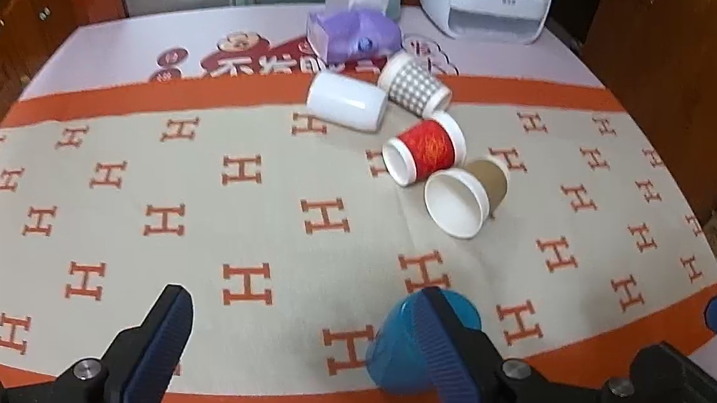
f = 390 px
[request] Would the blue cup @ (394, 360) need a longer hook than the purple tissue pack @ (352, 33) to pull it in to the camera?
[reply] No.
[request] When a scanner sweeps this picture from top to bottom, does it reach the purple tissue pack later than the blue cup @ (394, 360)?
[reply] No.
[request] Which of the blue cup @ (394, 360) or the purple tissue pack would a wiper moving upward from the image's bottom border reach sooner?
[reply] The blue cup.
